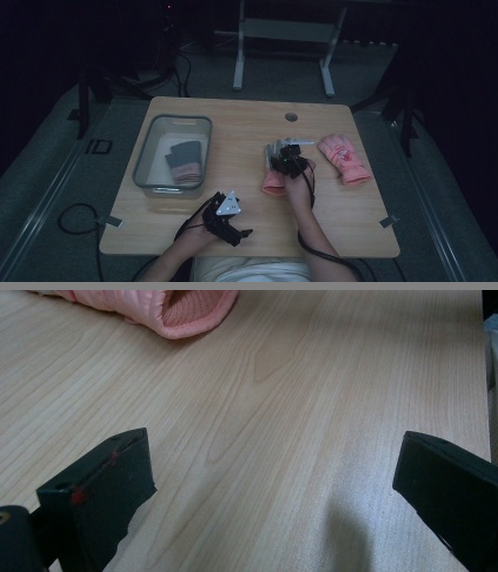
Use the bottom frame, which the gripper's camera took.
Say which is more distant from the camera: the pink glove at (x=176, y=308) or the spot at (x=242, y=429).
That would be the pink glove at (x=176, y=308).
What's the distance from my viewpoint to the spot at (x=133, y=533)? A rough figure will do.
The depth is 11 centimeters.
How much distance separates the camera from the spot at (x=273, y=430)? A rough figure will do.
Maybe 13 centimeters.
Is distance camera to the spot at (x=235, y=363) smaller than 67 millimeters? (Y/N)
N
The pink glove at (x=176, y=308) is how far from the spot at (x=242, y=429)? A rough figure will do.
It comes to 10 centimeters.
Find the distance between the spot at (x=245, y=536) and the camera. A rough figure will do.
I'd estimate 10 centimeters.
